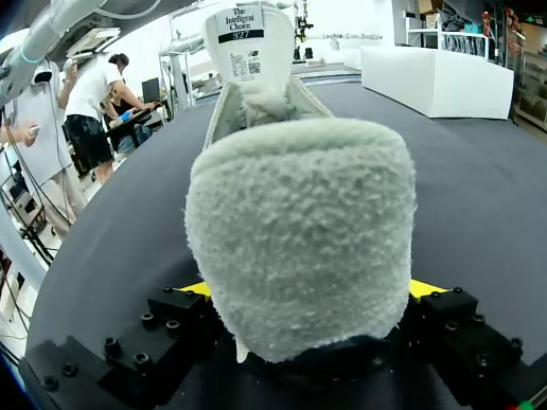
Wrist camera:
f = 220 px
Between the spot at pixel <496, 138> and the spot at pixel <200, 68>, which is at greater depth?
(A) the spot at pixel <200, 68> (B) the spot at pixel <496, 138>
(A)
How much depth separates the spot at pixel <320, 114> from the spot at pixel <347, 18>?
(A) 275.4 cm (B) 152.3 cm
(A)
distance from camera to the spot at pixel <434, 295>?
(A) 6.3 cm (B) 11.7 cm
(A)
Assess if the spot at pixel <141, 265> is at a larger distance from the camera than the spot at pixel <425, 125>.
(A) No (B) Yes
(A)
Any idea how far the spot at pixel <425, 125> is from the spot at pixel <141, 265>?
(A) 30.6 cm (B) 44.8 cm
(B)
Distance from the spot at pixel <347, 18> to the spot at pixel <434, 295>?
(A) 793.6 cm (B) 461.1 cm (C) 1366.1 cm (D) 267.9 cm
(B)
